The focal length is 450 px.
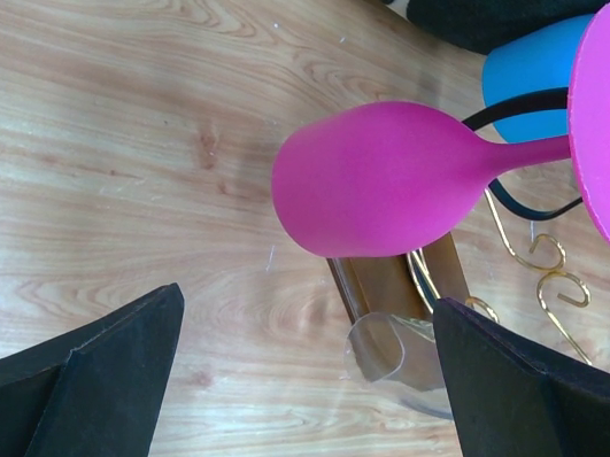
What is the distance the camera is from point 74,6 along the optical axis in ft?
0.94

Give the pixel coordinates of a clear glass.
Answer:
(380, 354)

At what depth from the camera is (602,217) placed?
0.384 ft

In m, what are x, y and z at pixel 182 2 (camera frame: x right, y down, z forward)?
(-0.088, -0.161, 0.323)

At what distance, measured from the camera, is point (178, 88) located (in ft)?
1.05

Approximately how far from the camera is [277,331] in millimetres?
358

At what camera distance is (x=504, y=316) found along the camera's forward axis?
1.656 ft

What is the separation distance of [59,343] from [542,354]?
10.1 centimetres

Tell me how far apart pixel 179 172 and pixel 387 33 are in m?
0.24

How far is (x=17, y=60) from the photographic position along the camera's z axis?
271 mm

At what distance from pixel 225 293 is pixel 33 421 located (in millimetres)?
268

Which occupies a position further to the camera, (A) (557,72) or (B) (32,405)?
(A) (557,72)

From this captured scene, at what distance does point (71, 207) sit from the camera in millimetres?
285

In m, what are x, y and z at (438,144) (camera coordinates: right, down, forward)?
(0.054, -0.034, 0.183)

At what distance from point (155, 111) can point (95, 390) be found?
0.26m

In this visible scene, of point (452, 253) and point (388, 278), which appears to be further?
point (452, 253)

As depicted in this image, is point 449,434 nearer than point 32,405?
No

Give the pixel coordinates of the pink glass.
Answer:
(380, 192)

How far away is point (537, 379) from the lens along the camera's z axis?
0.261 feet
